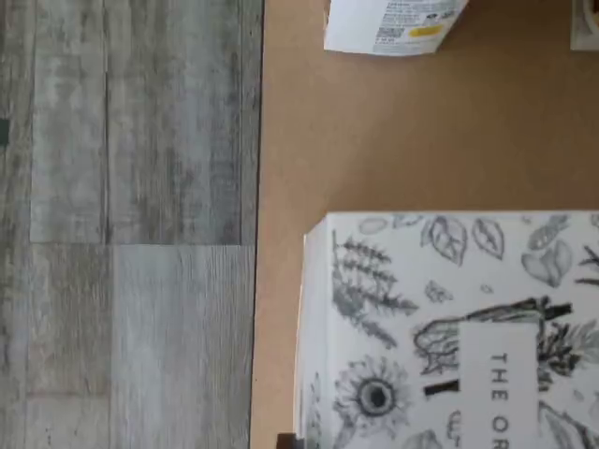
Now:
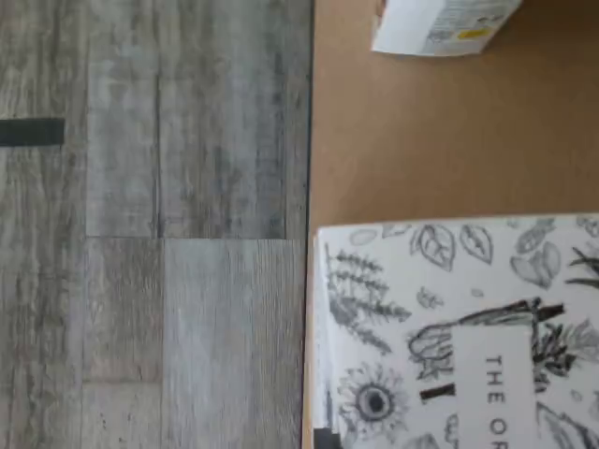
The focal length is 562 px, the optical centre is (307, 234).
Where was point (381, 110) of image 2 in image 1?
[334, 111]
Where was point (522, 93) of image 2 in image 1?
[479, 94]
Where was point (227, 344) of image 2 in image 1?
[179, 355]
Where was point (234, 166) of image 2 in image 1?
[187, 168]
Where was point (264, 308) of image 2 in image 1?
[218, 317]
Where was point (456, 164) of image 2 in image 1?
[411, 167]
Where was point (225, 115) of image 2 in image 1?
[178, 116]
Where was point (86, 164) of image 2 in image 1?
[31, 166]
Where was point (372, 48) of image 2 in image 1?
[324, 46]
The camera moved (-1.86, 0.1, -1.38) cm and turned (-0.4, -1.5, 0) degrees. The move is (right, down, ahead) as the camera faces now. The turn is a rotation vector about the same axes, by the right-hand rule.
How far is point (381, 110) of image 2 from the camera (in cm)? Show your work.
In image 1: (334, 111)
Lens distortion: small
Without the rotation = (334, 111) rotated by (0.4, 1.5, 0) degrees = (349, 107)
Disparity in x = 349 - 381 = -32 px
Pixels from centre = 349 - 307 = 42 px
Depth = (focal length · move right - pixels from centre · move ahead) / disparity = (562 · (-1.86) - 42 · (-1.38)) / (-32) = (-1045.32 - (-57.96)) / (-32) = -987.36 / (-32) = 30.9 cm
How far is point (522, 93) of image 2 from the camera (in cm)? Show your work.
In image 1: (479, 94)
Lens distortion: small
Without the rotation = (479, 94) rotated by (0.4, 1.5, 0) degrees = (496, 89)
Disparity in x = 496 - 522 = -26 px
Pixels from centre = 496 - 307 = 189 px
Depth = (focal length · move right - pixels from centre · move ahead) / disparity = (562 · (-1.86) - 189 · (-1.38)) / (-26) = (-1045.32 - (-260.82)) / (-26) = -784.5 / (-26) = 30.2 cm
